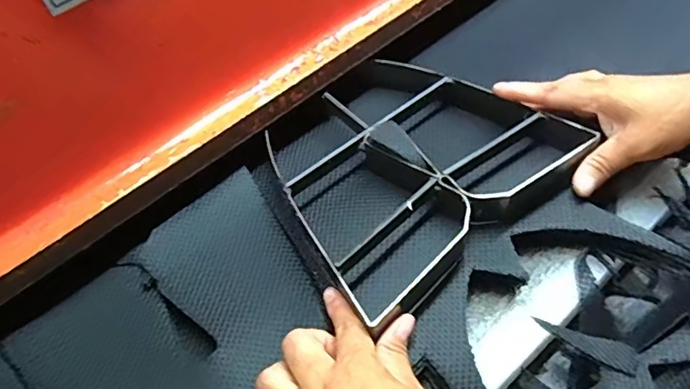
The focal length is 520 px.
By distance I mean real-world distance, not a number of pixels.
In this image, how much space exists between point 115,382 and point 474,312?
0.845 feet

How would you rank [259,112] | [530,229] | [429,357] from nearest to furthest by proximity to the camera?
[429,357] < [530,229] < [259,112]

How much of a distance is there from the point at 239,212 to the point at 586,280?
272mm

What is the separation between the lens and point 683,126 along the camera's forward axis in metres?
0.373

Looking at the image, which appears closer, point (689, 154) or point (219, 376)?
point (219, 376)

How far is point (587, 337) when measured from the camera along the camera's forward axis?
1.211 ft

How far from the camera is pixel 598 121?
40.7 centimetres

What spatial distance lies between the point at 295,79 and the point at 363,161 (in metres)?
0.090

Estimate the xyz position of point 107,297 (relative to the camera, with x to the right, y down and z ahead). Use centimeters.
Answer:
(-18.1, 7.8, 39.8)

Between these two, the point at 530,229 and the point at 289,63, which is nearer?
the point at 530,229

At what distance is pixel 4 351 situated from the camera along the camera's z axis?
0.383 metres

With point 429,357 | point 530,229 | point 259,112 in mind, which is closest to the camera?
point 429,357

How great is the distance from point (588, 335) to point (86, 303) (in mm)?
371

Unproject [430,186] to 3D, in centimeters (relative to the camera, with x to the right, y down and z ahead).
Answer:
(6.3, -0.6, 38.8)

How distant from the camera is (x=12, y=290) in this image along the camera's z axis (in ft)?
1.211

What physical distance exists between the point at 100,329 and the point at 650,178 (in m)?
0.449

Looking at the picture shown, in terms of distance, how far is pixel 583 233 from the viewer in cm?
38.6

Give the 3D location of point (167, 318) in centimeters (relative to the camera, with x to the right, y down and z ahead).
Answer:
(-13.0, 9.1, 38.3)

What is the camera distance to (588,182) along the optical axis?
39.8 centimetres

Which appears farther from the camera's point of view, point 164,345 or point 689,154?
point 689,154

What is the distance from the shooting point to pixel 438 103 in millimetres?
488

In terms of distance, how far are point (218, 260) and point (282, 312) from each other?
0.072 m

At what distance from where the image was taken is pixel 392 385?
0.953 ft
